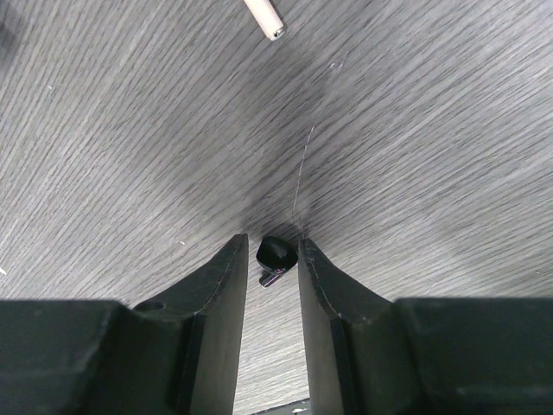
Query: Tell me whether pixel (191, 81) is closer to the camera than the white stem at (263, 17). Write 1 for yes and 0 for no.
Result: 0
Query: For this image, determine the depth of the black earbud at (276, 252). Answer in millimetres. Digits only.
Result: 147
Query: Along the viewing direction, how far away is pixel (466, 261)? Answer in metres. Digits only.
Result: 0.138
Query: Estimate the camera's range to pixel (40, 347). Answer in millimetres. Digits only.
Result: 31
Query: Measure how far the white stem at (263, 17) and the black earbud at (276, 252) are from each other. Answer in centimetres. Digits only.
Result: 8.9
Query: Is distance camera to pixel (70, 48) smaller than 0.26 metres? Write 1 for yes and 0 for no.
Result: 1
